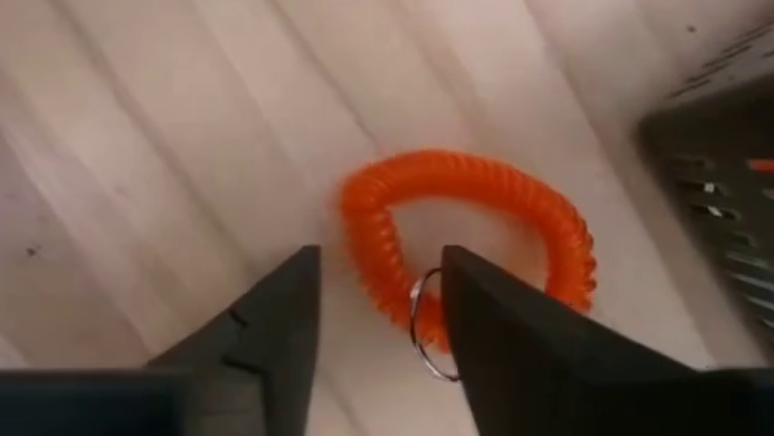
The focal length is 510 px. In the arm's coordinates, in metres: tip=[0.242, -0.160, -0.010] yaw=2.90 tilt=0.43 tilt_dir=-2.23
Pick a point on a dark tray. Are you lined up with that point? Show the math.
Dark tray: at (756, 168)
Going straight down, the gripper lands at: (390, 263)
Error right in the image ≈ 0.064 m
Error up in the image ≈ 0.020 m
Image right, in the arm's axes = (cos(yaw), sin(yaw)) = (cos(2.90), sin(2.90)) = (-0.971, 0.239)
Image up, in the arm's axes = (-sin(yaw), cos(yaw)) = (-0.239, -0.971)
Move = error right · image right + error up · image up = 0.064 · (-0.971, 0.239) + 0.020 · (-0.239, -0.971) = (-0.067, -0.004) m
Goal = tip + move = (0.242, -0.160) + (-0.067, -0.004) = (0.175, -0.164) m
Length of the move = √((-0.067)² + (-0.004)²) = 0.067 m
Lined up (within 0.02 m)? 0.067 ≥ 0.02, so no
